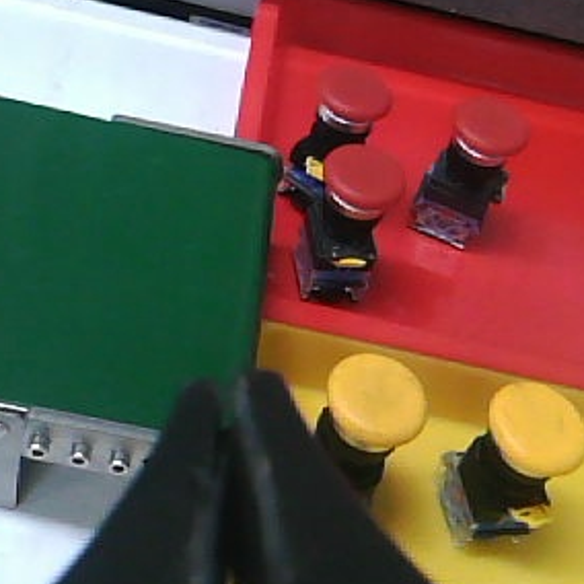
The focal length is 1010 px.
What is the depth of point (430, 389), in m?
0.46
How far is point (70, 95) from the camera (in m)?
0.56
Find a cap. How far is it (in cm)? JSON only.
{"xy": [537, 428], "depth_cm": 37.9}
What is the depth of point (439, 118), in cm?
60.8
